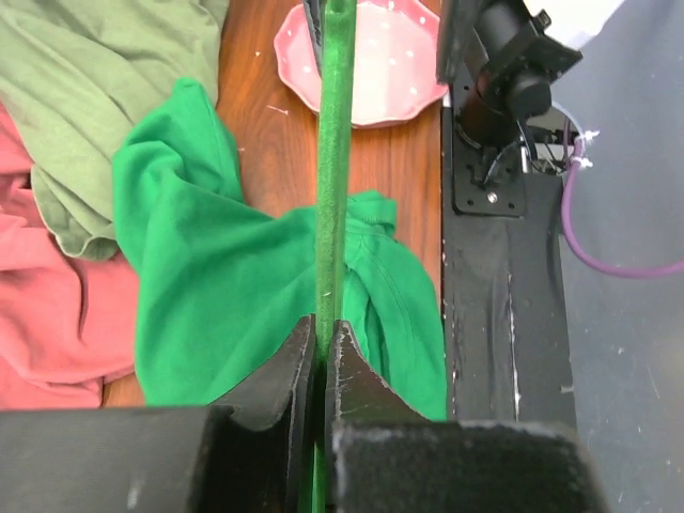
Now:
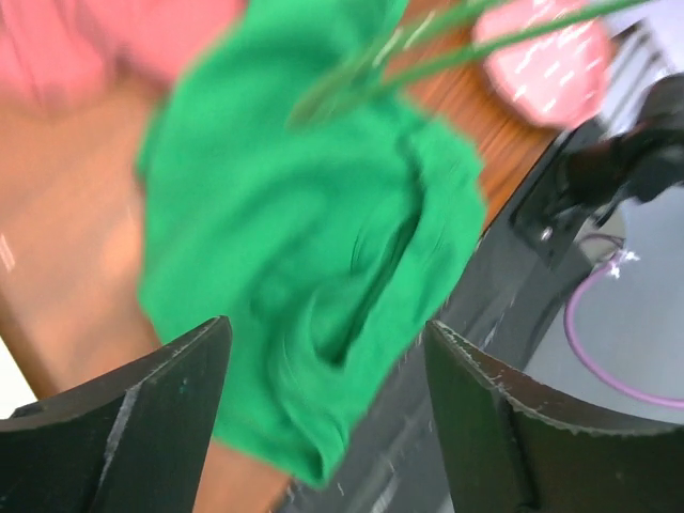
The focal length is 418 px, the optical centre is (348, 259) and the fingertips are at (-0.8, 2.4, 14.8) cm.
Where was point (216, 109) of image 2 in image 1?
[169, 360]
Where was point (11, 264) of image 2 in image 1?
out of view
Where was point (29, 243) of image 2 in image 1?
out of view
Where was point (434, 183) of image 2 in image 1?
[359, 264]
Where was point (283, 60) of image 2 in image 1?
[187, 288]
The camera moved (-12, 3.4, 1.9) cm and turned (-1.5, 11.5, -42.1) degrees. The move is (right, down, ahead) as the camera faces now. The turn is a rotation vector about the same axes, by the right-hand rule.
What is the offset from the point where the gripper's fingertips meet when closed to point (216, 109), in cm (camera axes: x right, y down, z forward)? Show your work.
Match in image 1: (169, 360)
Lens distortion: small
Without the rotation = (169, 360) rotated by (1.5, -11.5, 42.1) degrees = (45, 165)
Disparity in x = 45 - 216 = -171 px
Pixels from centre = 45 - 348 = -303 px
Depth = (focal length * move right - pixels from centre * move ahead) / disparity = (418 * (-12) - (-303) * 1.9) / (-171) = (-5016 - (-575.7)) / (-171) = -4440.3 / (-171) = 26.0 cm
Right of the camera = (x - centre x) * depth / focal length = (216 - 348) * 26.0 / 418 = -8.2 cm
Down from the camera = (y - centre y) * depth / focal length = (109 - 259) * 26.0 / 418 = -9.3 cm
Offset = (right, down, depth) - fingertips = (-8.2, -9.3, 26.0) - (-0.8, 2.4, 14.8) = (-7.4, -11.7, 11.2) cm
Would the fingertips close on that exact spot? no
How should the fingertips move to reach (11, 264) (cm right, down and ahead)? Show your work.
Match in image 1: out of view, so can't triangulate
Depth by eye ≈ 23.6 cm
Right of the camera ≈ -19.4 cm
Down from the camera ≈ 0.3 cm
Offset = (right, down, depth) - fingertips = (-19.4, 0.3, 23.6) - (-0.8, 2.4, 14.8) = (-18.6, -2.1, 8.8) cm
Would the fingertips close on that exact spot? no
